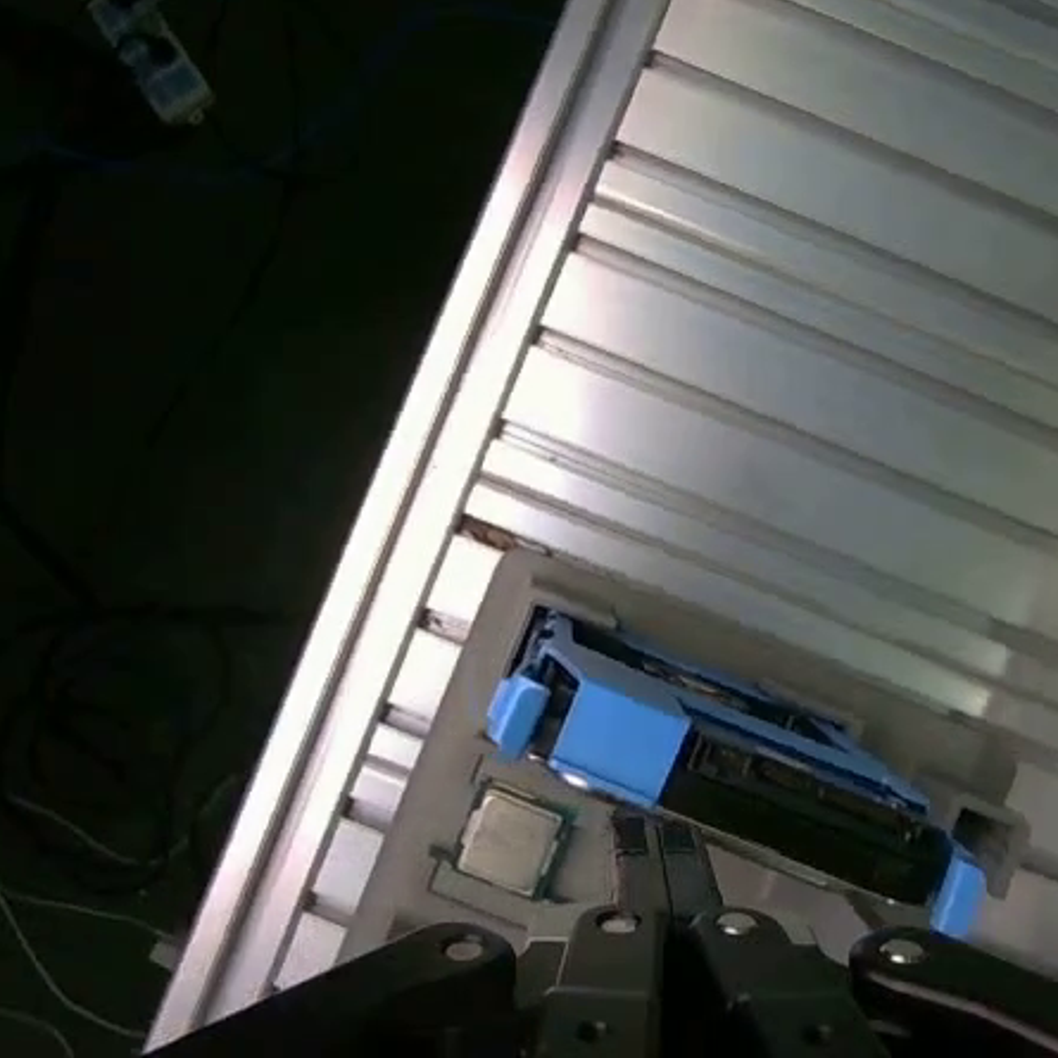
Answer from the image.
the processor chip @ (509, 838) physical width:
3.4 centimeters
